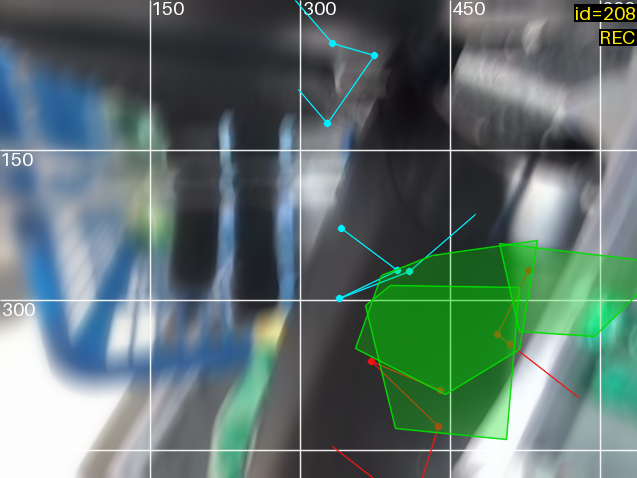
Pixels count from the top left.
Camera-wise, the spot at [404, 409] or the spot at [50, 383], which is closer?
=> The spot at [404, 409].
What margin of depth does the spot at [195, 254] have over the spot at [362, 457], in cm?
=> 3.5 centimetres.
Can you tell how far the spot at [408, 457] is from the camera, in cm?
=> 10.2 centimetres.
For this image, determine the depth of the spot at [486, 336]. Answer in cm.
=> 8.7 centimetres.
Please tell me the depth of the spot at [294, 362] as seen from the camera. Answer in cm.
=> 10.3 centimetres.
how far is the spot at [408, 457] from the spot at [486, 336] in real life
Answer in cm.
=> 3.7 centimetres.
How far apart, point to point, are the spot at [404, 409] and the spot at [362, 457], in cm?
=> 1.8 centimetres.
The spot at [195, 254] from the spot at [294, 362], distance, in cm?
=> 5.6 centimetres.
